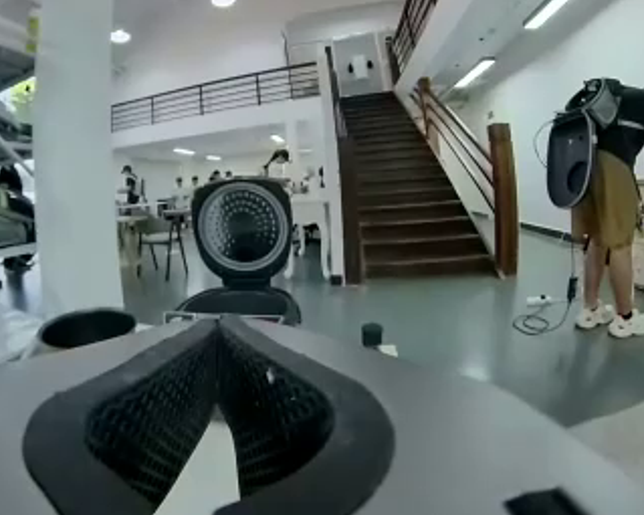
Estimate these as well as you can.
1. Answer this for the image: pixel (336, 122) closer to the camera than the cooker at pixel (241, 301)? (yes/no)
No.
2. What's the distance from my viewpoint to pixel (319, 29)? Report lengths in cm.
Approximately 525.6 cm.
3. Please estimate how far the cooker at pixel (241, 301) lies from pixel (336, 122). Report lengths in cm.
Approximately 223.9 cm.
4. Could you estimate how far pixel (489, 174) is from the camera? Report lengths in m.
Its depth is about 2.854 m.
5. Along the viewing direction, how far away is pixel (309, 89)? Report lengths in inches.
Pixel (309, 89) sits about 221.4 in away.
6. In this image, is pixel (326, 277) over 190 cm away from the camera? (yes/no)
Yes.
